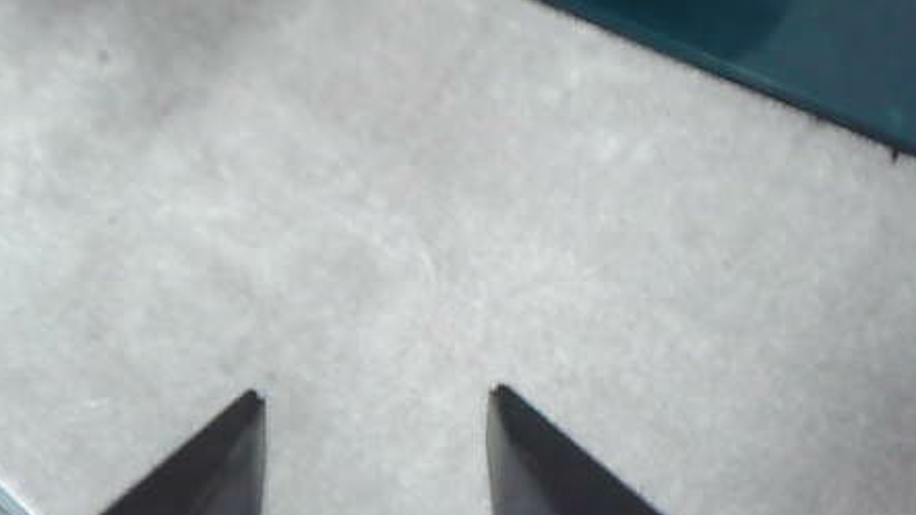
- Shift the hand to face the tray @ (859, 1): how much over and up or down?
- Right: 161 millimeters and up: 20 millimeters.
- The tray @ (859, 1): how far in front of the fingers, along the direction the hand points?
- Approx. 208 millimeters.
